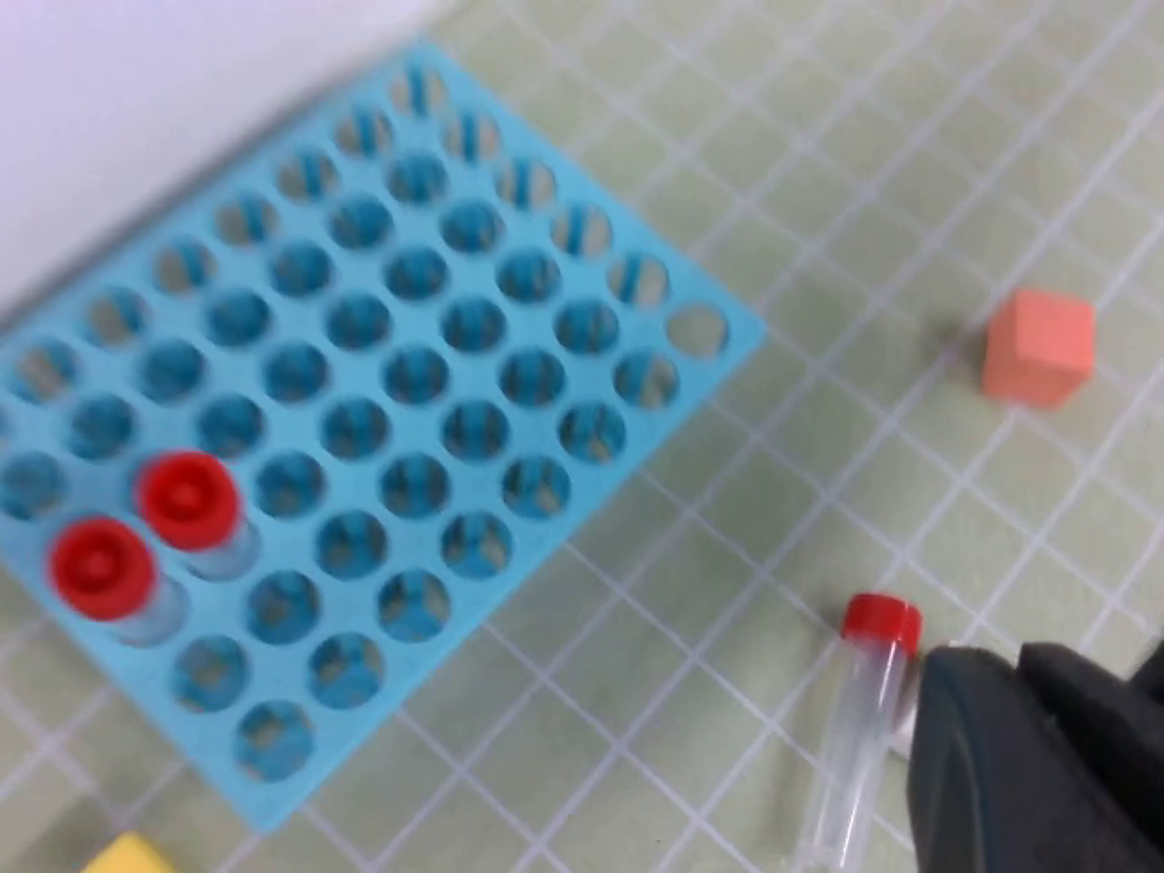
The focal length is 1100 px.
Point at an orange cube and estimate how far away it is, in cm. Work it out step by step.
Pixel: (1041, 348)
Endpoints: (1033, 405), (1046, 291)
Size in pixels = √((1046 − 1033)² + (405 − 291)²) = 115 px
Physical size ≈ 5.3 cm
Depth = focal length × physical size ÷ size in pixels = 1100 × 5.3 ÷ 115 = 50.7 cm
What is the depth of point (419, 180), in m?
0.497
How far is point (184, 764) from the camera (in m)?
0.430
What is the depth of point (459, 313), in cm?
46.7
